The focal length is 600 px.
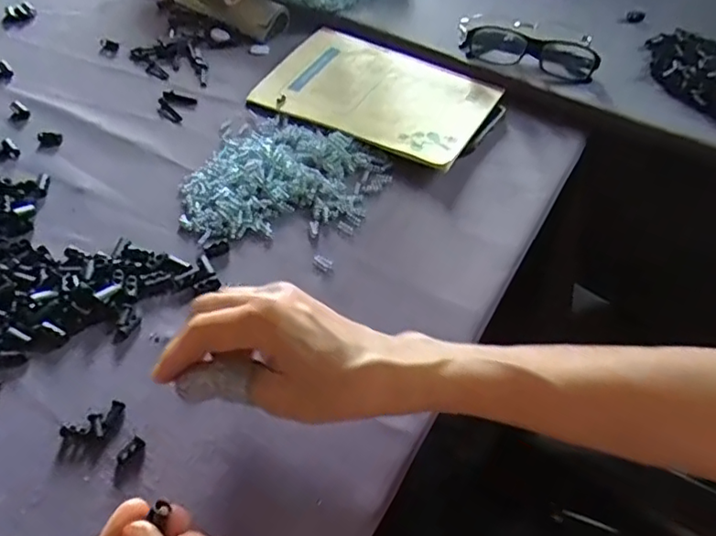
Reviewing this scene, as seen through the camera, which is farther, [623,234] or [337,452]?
[623,234]

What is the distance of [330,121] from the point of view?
1.777ft

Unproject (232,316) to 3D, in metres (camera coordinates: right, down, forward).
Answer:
(-0.061, 0.023, 0.289)

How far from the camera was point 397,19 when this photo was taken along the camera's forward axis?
2.222 feet

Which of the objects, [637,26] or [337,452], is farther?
[637,26]

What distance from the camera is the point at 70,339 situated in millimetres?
382

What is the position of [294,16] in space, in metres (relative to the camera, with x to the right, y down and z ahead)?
(-0.069, -0.274, 0.649)

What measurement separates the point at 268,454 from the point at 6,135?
379 millimetres

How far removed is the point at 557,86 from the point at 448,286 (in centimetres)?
27.7

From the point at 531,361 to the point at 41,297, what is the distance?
1.028 ft

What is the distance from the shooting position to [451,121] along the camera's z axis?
0.540 metres

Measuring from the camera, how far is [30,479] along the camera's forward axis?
325 millimetres

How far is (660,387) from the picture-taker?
1.012ft

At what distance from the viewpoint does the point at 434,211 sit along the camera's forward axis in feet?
1.592

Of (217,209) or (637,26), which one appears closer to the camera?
(217,209)

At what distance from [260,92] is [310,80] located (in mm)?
51

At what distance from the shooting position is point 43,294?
396 mm

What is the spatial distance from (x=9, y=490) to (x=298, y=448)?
0.156 meters

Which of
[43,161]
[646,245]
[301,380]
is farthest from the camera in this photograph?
[646,245]

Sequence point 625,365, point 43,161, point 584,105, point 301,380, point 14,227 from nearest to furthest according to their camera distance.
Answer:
1. point 301,380
2. point 625,365
3. point 14,227
4. point 43,161
5. point 584,105

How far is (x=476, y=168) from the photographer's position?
0.533m

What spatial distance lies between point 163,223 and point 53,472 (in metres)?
0.197

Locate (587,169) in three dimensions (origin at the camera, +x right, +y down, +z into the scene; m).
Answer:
(0.238, -0.102, 0.618)
